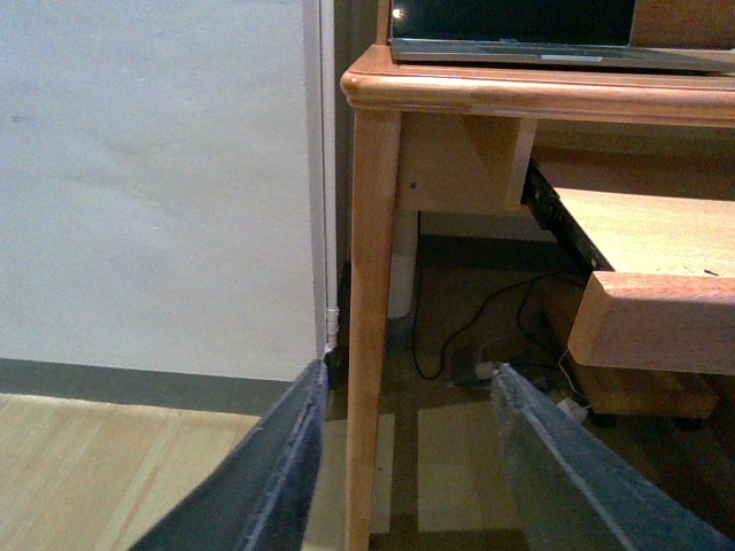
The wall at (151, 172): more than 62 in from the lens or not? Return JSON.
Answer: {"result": false}
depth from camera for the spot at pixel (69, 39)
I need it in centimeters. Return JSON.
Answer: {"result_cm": 61.6}
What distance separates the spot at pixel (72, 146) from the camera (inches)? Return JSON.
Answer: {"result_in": 27.3}
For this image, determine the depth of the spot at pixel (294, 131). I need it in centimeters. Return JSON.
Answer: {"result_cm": 67.7}
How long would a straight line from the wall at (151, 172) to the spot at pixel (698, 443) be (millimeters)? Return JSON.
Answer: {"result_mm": 1205}
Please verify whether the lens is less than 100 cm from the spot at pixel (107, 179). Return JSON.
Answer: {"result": true}
